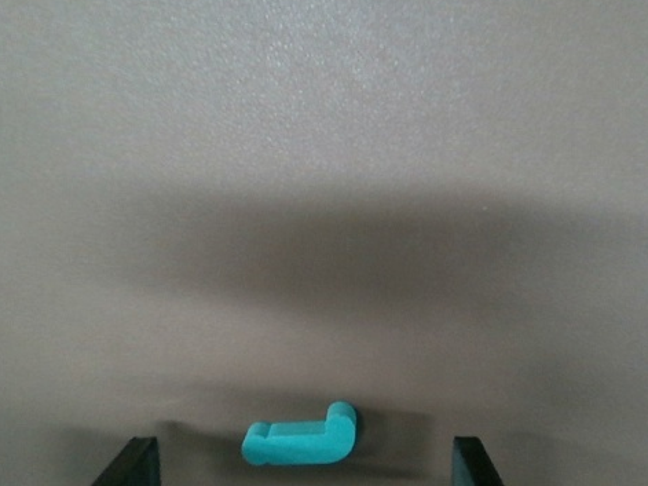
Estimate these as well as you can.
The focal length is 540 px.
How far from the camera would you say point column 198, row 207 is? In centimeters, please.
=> 15.1 cm
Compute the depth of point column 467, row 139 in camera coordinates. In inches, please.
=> 5.7 in
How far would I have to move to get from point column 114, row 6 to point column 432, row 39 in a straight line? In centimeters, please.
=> 8.5 cm
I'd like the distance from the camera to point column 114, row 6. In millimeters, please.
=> 143 mm
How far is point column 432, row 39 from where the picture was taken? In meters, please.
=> 0.140 m
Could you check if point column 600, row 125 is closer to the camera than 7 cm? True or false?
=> false
